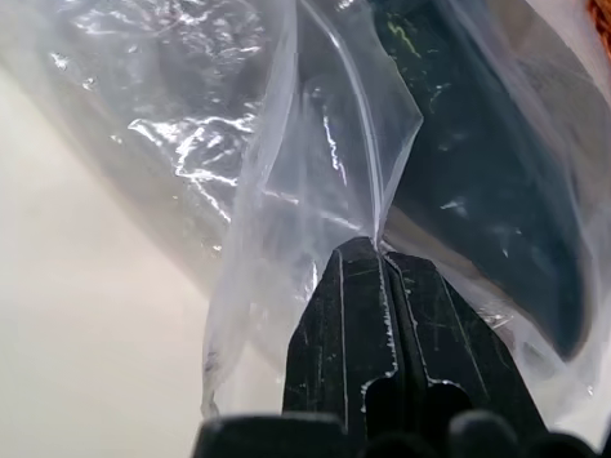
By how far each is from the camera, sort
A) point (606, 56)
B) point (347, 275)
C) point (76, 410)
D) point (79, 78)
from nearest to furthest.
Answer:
point (347, 275)
point (76, 410)
point (79, 78)
point (606, 56)

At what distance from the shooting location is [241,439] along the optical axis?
56 millimetres

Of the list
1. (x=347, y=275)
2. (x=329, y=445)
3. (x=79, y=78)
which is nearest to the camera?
(x=329, y=445)

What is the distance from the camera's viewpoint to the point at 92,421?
0.410ft

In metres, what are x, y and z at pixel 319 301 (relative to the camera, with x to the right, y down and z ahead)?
(0.002, 0.011, 0.077)

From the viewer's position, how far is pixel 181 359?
0.461 feet

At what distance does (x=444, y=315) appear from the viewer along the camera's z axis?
72 mm

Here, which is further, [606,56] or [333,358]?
[606,56]

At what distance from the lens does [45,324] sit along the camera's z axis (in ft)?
0.433

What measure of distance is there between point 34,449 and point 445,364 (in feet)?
0.333

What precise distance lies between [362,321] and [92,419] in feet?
0.288

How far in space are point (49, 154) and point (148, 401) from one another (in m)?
0.078

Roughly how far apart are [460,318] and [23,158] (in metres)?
0.134

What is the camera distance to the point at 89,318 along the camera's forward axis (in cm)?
13.7

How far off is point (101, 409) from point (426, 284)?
0.299ft

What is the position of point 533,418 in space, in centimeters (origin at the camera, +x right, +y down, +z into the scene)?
(2.8, 2.4, 6.1)

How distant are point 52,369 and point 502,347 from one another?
0.108m

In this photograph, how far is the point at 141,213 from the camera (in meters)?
0.158

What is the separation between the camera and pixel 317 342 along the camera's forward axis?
0.227ft

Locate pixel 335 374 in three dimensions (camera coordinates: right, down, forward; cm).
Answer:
(0.4, 1.8, 6.3)

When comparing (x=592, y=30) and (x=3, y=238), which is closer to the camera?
(x=3, y=238)

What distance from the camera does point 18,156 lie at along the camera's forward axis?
15.1 centimetres
